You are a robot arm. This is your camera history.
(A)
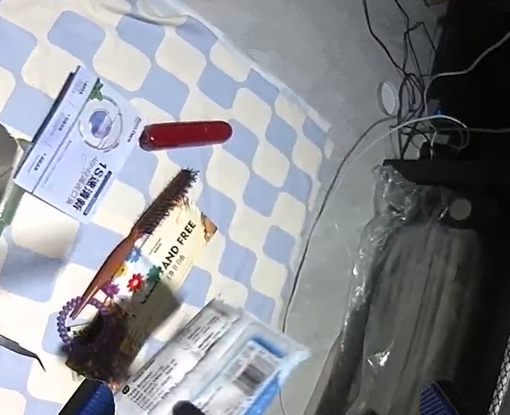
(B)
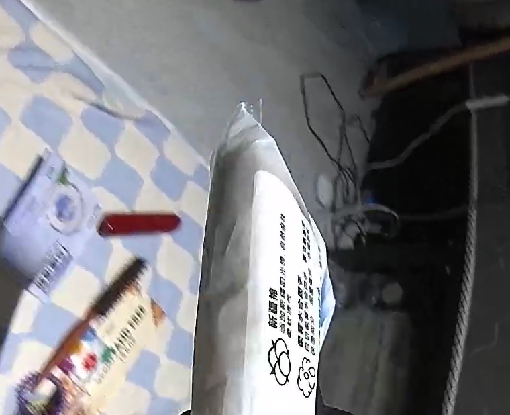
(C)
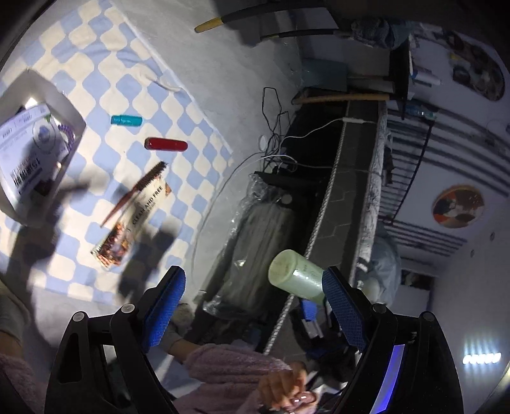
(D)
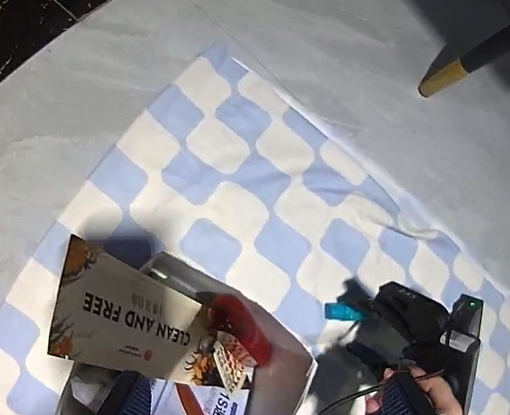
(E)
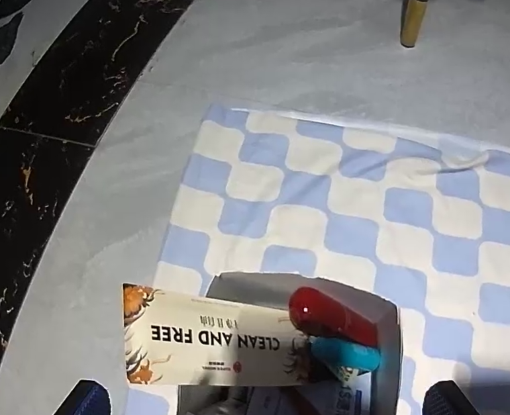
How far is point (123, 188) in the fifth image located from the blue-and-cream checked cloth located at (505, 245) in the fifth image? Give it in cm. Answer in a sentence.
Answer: My estimate is 66.5 cm.
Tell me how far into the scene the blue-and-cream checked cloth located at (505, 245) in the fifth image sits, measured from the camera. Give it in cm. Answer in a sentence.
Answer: It's about 58.9 cm away.
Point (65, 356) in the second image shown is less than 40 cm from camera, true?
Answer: no
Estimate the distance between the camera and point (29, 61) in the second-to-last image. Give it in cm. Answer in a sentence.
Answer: Point (29, 61) in the second-to-last image sits about 61.9 cm away.
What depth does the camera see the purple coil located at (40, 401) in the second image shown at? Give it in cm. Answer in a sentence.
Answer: It's 49.1 cm away.
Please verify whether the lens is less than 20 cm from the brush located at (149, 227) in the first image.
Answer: no
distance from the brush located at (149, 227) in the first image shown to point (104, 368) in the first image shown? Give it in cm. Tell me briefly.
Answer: Approximately 21.2 cm.
